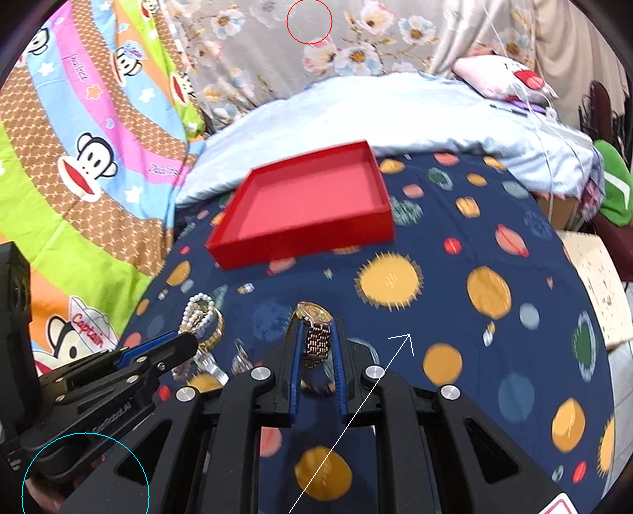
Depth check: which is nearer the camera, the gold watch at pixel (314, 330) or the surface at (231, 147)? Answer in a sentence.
The nearer to the camera, of the gold watch at pixel (314, 330) and the surface at (231, 147), is the gold watch at pixel (314, 330).
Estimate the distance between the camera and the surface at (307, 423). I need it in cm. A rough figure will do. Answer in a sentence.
The surface at (307, 423) lies at roughly 17 cm from the camera.
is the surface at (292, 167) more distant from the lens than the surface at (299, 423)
Yes
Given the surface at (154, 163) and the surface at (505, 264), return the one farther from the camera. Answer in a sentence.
As for the surface at (154, 163) and the surface at (505, 264), the farther away is the surface at (154, 163).
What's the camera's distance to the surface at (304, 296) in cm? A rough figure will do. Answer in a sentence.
The camera sees the surface at (304, 296) at a depth of 27 cm.
